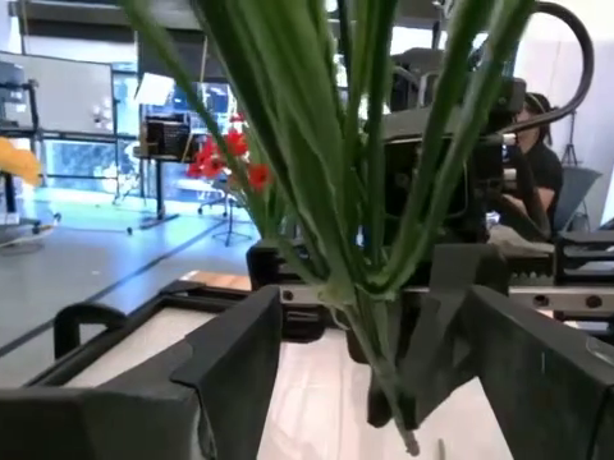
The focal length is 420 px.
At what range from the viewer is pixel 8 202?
396.0 centimetres

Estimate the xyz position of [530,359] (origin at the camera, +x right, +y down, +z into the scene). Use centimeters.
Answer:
(4.1, 2.4, 7.3)

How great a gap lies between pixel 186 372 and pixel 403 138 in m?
0.157

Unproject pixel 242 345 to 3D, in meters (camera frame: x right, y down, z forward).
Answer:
(-0.012, 0.021, 0.076)

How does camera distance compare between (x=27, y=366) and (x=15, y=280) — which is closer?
(x=27, y=366)

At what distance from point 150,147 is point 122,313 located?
3923mm

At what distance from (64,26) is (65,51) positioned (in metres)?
0.251

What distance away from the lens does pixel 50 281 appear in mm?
2973

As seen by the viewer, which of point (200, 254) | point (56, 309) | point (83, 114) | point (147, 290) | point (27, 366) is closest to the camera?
point (27, 366)

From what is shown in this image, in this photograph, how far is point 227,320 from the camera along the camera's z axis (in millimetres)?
84

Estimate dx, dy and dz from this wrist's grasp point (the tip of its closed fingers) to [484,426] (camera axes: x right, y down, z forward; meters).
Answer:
(0.179, 0.198, 0.335)

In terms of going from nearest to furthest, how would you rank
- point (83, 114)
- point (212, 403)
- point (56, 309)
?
point (212, 403) < point (56, 309) < point (83, 114)

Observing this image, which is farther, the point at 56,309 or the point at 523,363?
the point at 56,309

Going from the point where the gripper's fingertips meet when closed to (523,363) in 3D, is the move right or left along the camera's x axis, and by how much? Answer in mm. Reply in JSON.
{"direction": "right", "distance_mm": 23}

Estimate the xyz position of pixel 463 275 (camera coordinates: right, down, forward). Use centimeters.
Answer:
(6.4, 1.8, 16.4)

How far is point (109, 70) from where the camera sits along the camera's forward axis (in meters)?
4.495

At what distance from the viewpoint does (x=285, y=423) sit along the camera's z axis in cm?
43.7

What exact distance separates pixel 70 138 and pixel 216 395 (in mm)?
5322

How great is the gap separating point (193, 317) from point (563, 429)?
2.156 feet

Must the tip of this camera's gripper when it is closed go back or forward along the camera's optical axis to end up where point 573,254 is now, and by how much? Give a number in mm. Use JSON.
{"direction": "forward", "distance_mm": 72}

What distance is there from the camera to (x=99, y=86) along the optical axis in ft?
14.758

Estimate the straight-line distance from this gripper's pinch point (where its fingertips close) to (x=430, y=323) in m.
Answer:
0.049

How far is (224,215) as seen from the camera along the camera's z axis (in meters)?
4.820

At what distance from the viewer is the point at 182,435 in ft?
0.180

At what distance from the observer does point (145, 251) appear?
3756 millimetres

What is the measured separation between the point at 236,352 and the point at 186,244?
4047 millimetres

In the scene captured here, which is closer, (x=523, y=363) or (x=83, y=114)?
(x=523, y=363)
